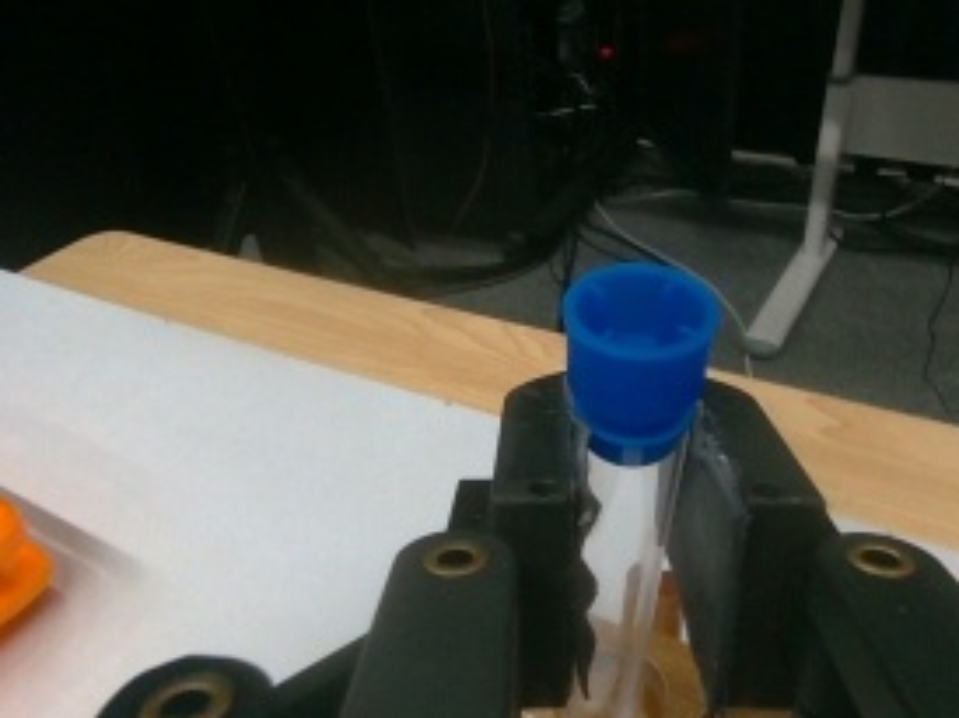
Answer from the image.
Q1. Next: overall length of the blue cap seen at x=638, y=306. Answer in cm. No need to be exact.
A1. Along its longest axis, the blue cap seen at x=638, y=306 measures 2 cm.

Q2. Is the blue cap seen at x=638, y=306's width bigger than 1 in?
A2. No.

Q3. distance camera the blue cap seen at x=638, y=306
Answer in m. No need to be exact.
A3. The camera sees the blue cap seen at x=638, y=306 at a depth of 0.07 m.

